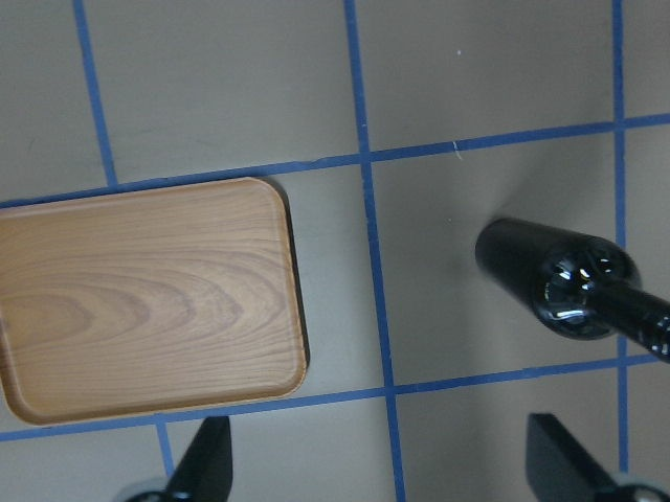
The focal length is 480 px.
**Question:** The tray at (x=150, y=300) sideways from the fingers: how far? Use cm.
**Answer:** left: 20.1 centimeters

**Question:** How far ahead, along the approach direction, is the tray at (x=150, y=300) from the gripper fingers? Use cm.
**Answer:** approx. 32.4 centimeters

